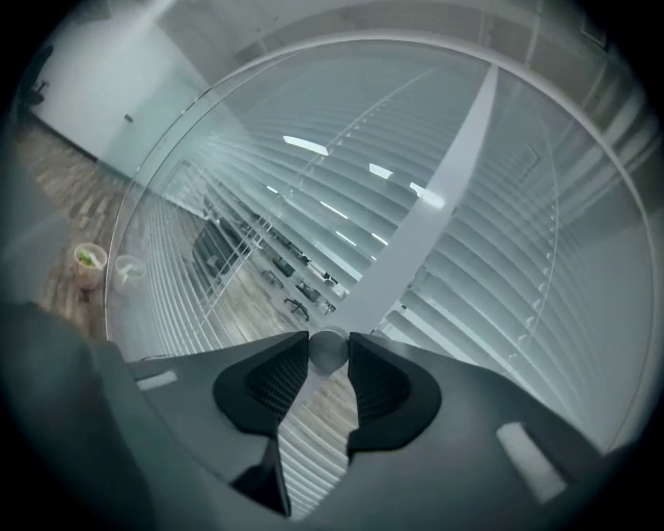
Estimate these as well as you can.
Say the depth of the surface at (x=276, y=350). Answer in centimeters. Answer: 6.9 centimeters
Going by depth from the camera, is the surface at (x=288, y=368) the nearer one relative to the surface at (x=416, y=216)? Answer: Yes
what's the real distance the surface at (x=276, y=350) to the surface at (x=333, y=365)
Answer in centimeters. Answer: 4.8 centimeters
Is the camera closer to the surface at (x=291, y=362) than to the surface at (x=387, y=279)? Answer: Yes
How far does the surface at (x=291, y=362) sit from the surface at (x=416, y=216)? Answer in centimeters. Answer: 13.2 centimeters
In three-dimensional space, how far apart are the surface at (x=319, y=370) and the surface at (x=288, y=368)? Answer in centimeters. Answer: 3.3 centimeters
